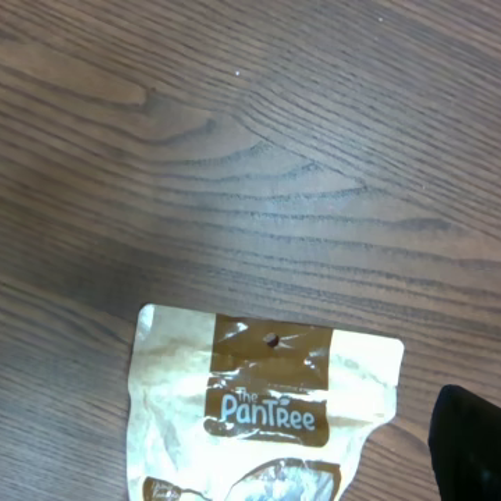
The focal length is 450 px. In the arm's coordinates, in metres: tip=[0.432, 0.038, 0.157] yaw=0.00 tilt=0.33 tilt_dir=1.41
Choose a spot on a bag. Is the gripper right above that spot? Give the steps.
Bag: pixel (265, 395)
Going straight down, the gripper lands at: (166, 275)
Error right in the picture ≈ 0.059 m
Error up in the picture ≈ -0.073 m
Picture right, in the arm's axes = (cos(yaw), sin(yaw)) = (cos(0.00), sin(0.00)) = (1.000, 0.000)
Picture up, in the arm's axes = (-sin(yaw), cos(yaw)) = (0.000, 1.000)
Move = error right · picture right + error up · picture up = 0.059 · (1.000, 0.000) + (-0.073) · (0.000, 1.000) = (0.059, -0.073) m
New position = tip + move = (0.432, 0.038) + (0.059, -0.073) = (0.491, -0.035) m
Distance to move = √(0.059² + (-0.073)²) = 0.094 m
Lined up (within 0.02 m)? 0.094 ≥ 0.02, so no
